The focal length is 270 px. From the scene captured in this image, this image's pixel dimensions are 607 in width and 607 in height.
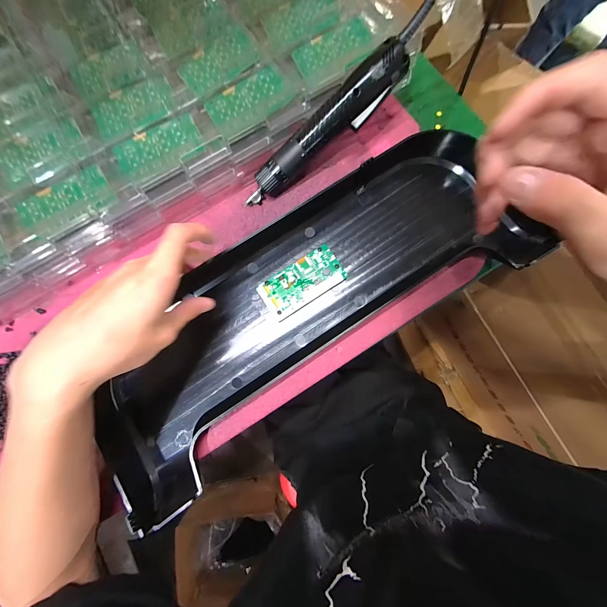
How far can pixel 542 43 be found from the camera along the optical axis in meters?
0.98

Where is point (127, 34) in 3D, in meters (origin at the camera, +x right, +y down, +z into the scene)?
(-0.214, -0.326, 0.332)

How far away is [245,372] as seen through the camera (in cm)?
29.8

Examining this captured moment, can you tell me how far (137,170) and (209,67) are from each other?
153 millimetres

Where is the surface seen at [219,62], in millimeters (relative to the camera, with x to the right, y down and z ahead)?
(-100, -288, 327)

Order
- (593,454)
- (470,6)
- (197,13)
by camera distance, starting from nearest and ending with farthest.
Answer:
(470,6), (197,13), (593,454)

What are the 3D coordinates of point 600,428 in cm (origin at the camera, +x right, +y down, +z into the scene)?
(47.9, 20.2, 44.2)

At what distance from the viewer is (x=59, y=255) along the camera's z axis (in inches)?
11.41

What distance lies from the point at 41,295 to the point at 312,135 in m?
0.36

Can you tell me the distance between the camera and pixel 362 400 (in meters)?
0.45

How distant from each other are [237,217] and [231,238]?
0.03 metres

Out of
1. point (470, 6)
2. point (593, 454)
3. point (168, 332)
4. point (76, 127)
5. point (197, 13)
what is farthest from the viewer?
point (593, 454)

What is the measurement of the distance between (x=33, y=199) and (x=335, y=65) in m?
0.37

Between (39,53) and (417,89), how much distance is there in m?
0.48

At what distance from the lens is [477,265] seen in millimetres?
318

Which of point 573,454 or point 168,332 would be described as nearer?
point 168,332

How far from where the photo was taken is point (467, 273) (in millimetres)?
316

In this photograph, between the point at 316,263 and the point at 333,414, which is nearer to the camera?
the point at 316,263

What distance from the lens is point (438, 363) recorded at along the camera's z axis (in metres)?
0.82

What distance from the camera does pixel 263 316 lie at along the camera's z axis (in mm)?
309

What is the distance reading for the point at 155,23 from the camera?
1.119 ft

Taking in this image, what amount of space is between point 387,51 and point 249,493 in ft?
3.50

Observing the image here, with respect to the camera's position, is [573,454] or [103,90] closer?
[103,90]
